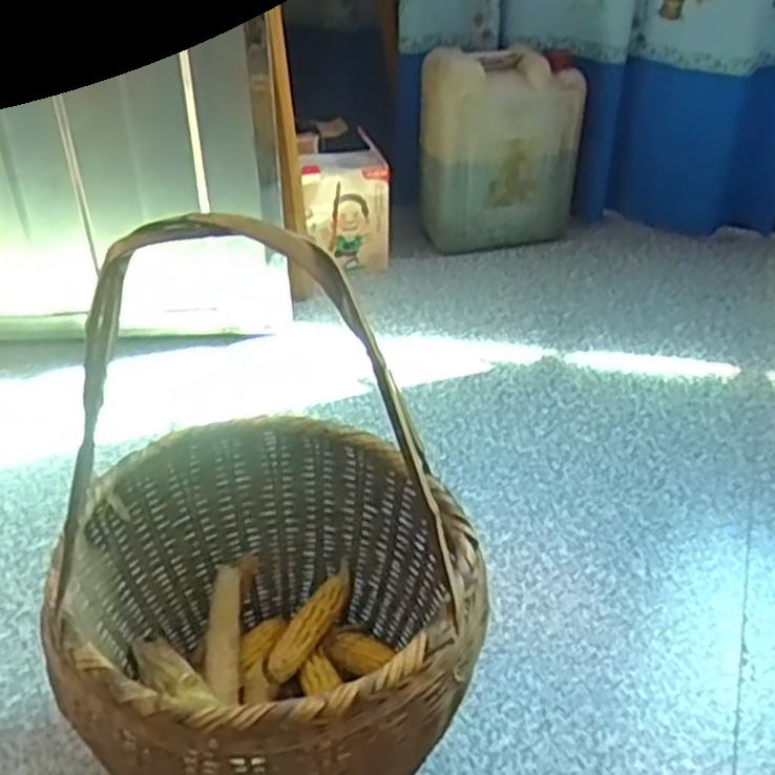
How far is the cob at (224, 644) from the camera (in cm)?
92.8
